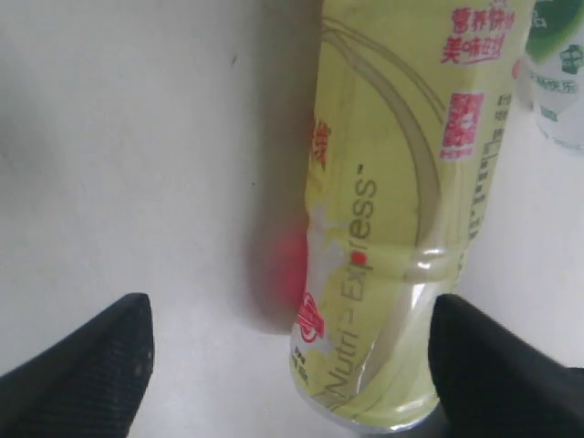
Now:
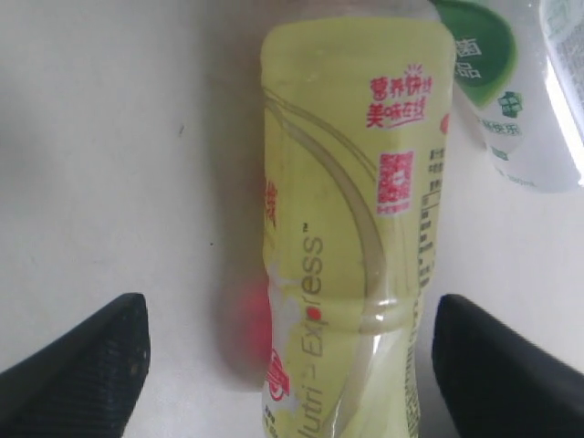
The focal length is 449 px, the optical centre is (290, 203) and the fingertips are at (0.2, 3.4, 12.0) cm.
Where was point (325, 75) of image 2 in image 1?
[402, 3]
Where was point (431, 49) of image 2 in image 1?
out of view
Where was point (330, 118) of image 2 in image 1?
[402, 51]
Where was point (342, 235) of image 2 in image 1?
[398, 179]
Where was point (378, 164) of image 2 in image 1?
[447, 104]
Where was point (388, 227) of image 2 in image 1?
[449, 173]
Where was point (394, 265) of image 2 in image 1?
[449, 213]
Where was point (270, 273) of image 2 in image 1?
[313, 216]
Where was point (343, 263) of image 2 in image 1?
[396, 208]
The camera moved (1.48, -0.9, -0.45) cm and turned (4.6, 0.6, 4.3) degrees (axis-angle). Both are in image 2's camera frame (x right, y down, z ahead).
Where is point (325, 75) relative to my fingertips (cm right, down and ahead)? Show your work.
Match in image 1: (402, 3)
Lens distortion: small
Without the rotation = (402, 3) rotated by (-4.6, -0.6, -4.3) degrees = (380, 38)
Parallax in x = 380 − 325 = 55 px
Pixels from centre = 380 − 290 = 90 px
Depth = (focal length × move right − pixels from centre × move ahead) ÷ parallax = (449 × 1.48 − 90 × (-0.45)) ÷ 55 = (664.52 − (-40.5)) ÷ 55 = 705.02 ÷ 55 = 12.8 cm
Right of the camera = (x − centre x) × depth ÷ focal length = (325 − 290) × 12.8 ÷ 449 = 1.0 cm
Down from the camera = (y − centre y) × depth ÷ focal length = (75 − 203) × 12.8 ÷ 449 = -3.6 cm
Offset = (right, down, depth) − fingertips = (1.0, -3.6, 12.8) − (0.2, 3.4, 12.0) = (0.8, -7.0, 0.8) cm
Between the fingers? no
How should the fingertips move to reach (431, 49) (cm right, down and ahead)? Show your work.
Match in image 1: out of view, so can't triangulate
Depth by eye ≈ 13.1 cm
Right of the camera = (x − centre x) × depth ÷ focal length = (431 − 290) × 13.1 ÷ 449 = 4.1 cm
Down from the camera = (y − centre y) × depth ÷ focal length = (49 − 203) × 13.1 ÷ 449 = -4.5 cm
Offset = (right, down, depth) − fingertips = (4.1, -4.5, 13.1) − (0.2, 3.4, 12.0) = (3.9, -7.9, 1.1) cm
Between the fingers? no
